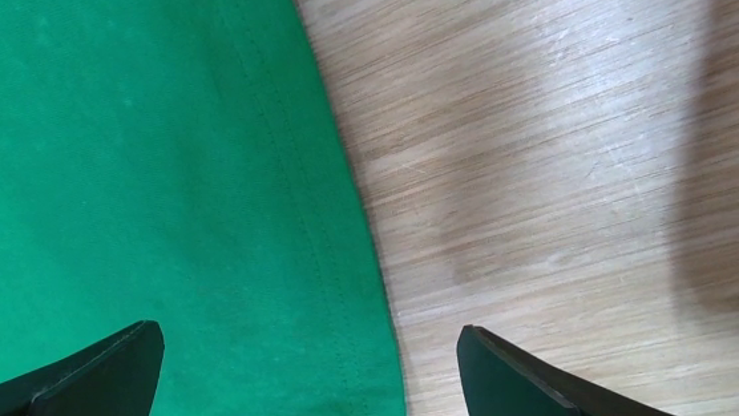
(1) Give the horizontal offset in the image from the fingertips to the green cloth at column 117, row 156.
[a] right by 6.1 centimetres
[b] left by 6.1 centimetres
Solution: [b]
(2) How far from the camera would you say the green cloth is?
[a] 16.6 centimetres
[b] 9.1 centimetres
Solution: [a]
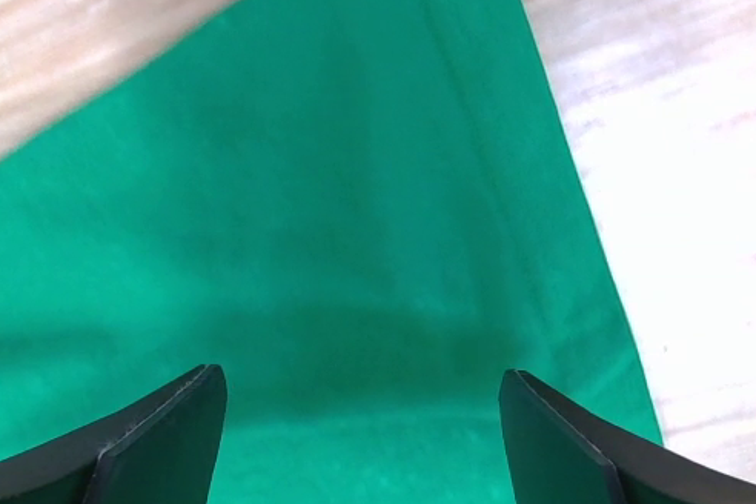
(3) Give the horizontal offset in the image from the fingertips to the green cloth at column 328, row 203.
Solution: Left by 0.8 centimetres
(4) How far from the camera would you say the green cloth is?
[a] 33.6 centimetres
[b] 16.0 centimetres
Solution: [b]
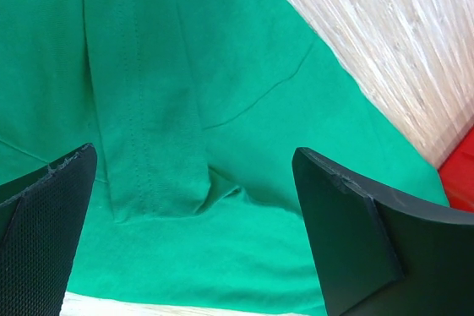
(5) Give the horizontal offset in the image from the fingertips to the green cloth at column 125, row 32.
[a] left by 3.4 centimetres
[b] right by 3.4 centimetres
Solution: [a]
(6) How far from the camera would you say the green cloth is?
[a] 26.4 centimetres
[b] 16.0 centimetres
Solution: [b]
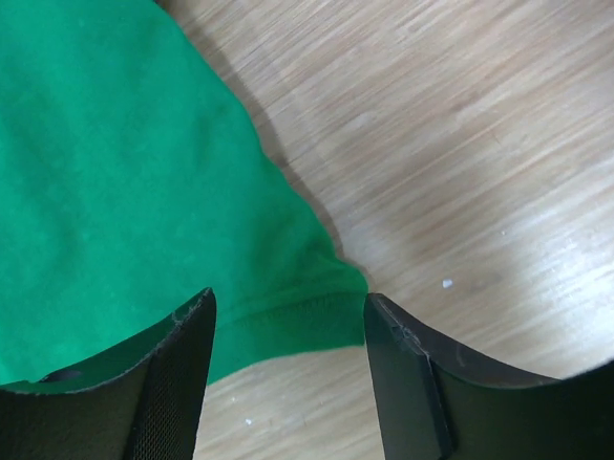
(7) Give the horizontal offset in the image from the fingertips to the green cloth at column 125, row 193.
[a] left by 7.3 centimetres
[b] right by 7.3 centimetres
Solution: [a]
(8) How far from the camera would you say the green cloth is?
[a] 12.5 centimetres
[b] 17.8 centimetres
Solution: [b]
